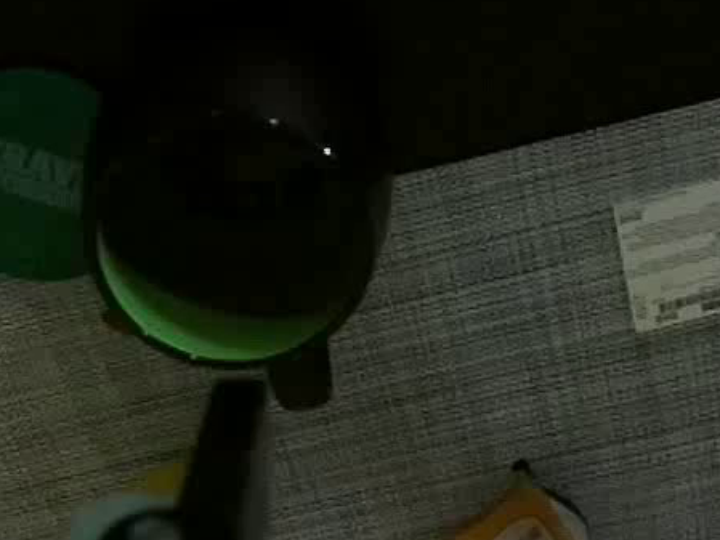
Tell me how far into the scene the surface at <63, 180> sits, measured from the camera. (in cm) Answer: Roughly 45.9 cm.
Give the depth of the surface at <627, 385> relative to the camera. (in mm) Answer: Roughly 517 mm.
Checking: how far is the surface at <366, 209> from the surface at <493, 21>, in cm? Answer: Roughly 11.7 cm.
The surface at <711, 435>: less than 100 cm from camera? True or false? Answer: True.
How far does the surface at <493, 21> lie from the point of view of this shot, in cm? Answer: Roughly 44.0 cm.
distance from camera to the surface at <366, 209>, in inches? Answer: Roughly 14.3 in.
